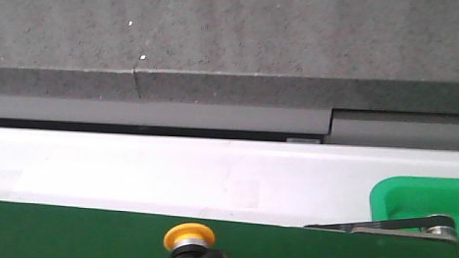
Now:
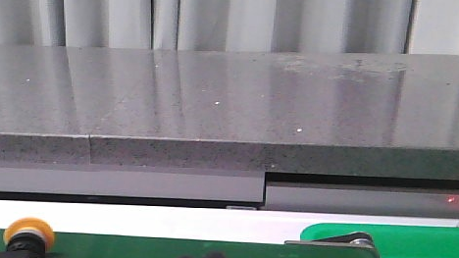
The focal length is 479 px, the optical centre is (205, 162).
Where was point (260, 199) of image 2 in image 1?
[325, 131]
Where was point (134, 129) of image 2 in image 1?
[184, 57]
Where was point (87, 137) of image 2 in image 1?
[132, 72]
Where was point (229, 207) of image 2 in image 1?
[289, 140]
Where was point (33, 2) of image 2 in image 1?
out of view
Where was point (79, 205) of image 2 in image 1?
[131, 138]
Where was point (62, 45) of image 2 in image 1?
out of view
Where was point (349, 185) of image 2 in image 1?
[431, 119]
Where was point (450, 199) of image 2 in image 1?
out of view
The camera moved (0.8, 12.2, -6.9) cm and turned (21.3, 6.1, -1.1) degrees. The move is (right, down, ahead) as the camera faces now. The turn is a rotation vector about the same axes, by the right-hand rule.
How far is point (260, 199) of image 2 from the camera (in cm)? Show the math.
Same point in image 1: (325, 131)
Lens distortion: small
With the camera's turn undone = (325, 131) rotated by (-21.3, -6.1, 1.1) degrees = (275, 315)
Disparity in y = 315 - 199 = 116 px
Pixels from centre = 315 - 162 = 153 px
Depth = (focal length × move down - pixels from centre × move ahead) / disparity = (479 × 12.2 - 153 × (-6.9)) / 116 = (5843.8 - (-1055.7)) / 116 = 6899.5 / 116 = 59.5 cm
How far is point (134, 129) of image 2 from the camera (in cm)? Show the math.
Same point in image 1: (184, 57)
Lens distortion: small
With the camera's turn undone = (184, 57) rotated by (-21.3, -6.1, 1.1) degrees = (133, 236)
Disparity in y = 236 - 129 = 107 px
Pixels from centre = 236 - 162 = 74 px
Depth = (focal length × move down - pixels from centre × move ahead) / disparity = (479 × 12.2 - 74 × (-6.9)) / 107 = (5843.8 - (-510.6)) / 107 = 6354.4 / 107 = 59.4 cm
